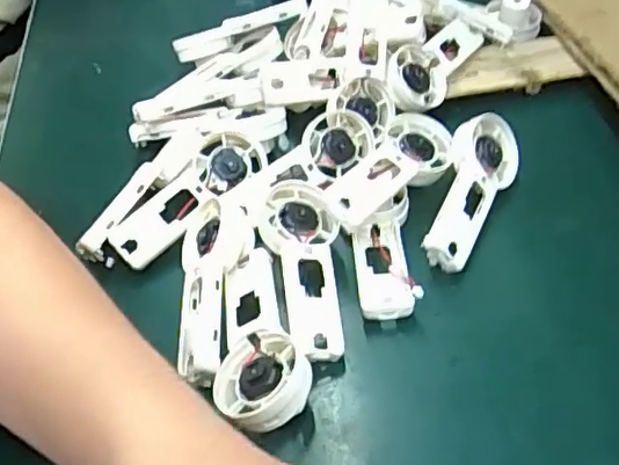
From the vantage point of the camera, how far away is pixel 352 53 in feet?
1.298

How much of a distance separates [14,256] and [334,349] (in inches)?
5.26

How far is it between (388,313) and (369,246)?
0.162ft

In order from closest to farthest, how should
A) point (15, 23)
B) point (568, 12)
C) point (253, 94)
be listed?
point (253, 94), point (568, 12), point (15, 23)

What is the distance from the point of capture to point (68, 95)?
0.459 m

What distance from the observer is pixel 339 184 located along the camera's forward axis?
31.7 cm

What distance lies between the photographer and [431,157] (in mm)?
353

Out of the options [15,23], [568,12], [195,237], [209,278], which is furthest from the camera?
[15,23]

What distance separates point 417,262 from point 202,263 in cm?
10.6

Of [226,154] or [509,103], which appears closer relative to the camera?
[226,154]

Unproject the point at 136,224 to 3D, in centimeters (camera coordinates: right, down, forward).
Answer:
(-8.8, -0.4, 33.4)

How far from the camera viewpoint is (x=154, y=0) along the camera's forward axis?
53.4cm

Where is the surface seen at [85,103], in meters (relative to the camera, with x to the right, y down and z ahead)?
(-0.156, -0.090, 0.459)

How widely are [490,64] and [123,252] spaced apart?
0.838 feet

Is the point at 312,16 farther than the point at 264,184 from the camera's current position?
Yes

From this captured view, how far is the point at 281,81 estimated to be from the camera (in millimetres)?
367

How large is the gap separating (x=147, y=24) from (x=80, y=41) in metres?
0.053

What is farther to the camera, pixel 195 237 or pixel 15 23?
pixel 15 23

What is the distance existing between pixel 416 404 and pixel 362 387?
0.024 metres

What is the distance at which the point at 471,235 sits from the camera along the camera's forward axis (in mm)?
325

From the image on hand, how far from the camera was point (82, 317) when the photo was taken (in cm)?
22.6

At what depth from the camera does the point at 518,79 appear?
1.326ft

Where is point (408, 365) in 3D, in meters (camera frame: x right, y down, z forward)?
(0.044, 0.060, 0.294)
